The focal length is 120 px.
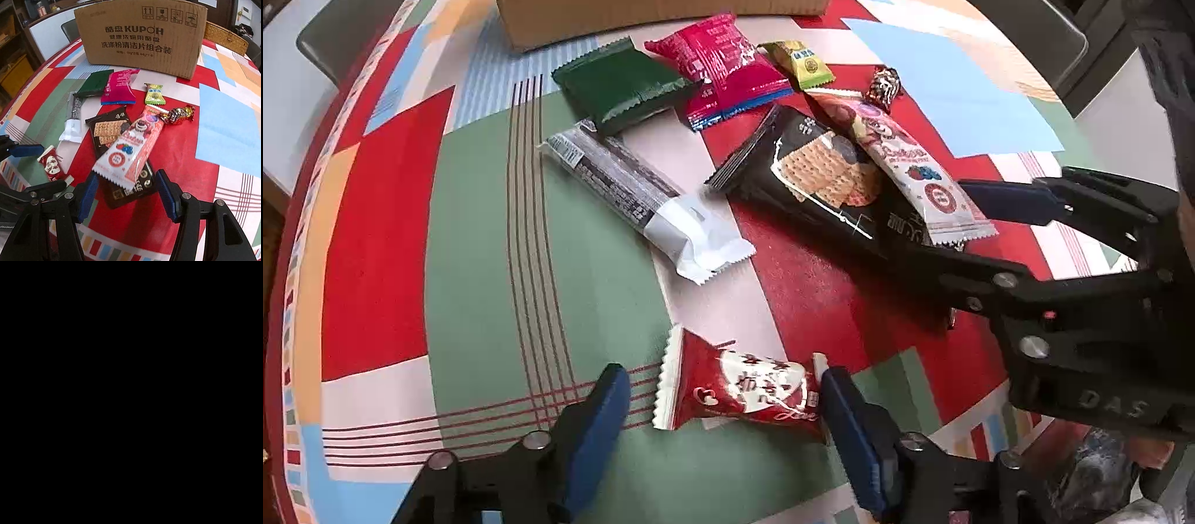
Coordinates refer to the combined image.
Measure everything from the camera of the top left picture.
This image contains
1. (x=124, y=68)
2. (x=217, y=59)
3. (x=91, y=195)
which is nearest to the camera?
(x=91, y=195)

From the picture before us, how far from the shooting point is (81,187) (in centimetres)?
8.4

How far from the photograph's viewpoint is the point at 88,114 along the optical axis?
0.19 m

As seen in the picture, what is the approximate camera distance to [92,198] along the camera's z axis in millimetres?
87

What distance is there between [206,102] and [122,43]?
0.18m

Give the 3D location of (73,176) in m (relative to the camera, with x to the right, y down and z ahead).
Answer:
(-0.073, 0.059, 0.141)

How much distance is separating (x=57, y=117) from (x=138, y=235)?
0.22 meters

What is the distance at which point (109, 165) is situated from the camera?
10.3 centimetres

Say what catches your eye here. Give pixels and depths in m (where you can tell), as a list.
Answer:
- wicker basket (226, 40)
- foil candy (178, 115): 0.153 m
- yellow-green candy (153, 94): 0.181 m
- pink-and-white wafer pack (131, 148): 0.115 m
- black cracker pack (109, 130): 0.150 m

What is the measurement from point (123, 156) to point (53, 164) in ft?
0.32

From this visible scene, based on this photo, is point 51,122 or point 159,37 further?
point 51,122

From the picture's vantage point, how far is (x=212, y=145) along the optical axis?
145 mm

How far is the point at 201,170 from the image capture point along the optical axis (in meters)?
0.13

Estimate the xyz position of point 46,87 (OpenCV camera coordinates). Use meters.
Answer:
(-0.213, -0.115, 0.250)

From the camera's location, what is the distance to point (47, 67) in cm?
31.1

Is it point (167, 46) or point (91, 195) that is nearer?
point (91, 195)

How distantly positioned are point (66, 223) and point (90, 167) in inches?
3.94

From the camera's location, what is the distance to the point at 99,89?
0.600 ft
